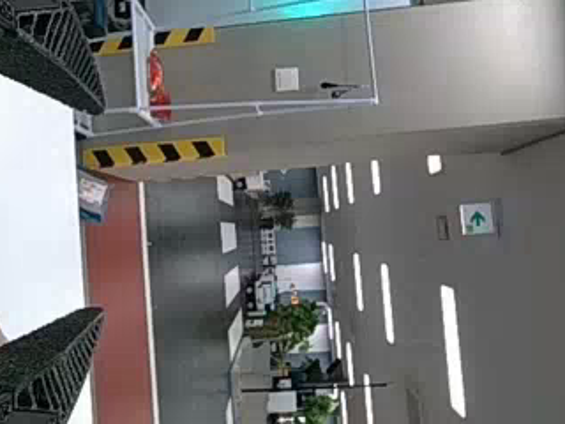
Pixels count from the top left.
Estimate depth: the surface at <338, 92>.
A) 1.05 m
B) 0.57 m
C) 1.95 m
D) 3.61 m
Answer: C)
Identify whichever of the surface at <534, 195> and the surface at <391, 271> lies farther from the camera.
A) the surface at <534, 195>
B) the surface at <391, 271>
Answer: B)
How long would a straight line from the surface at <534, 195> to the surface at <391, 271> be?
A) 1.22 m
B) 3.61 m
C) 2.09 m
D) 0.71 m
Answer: B)
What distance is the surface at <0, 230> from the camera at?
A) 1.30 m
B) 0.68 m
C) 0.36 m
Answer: C)
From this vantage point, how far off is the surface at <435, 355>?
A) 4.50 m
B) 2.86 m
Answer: A)
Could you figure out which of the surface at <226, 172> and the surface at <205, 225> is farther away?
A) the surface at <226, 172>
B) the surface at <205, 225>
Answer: B)
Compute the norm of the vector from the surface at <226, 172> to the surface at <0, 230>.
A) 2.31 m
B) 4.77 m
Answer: A)
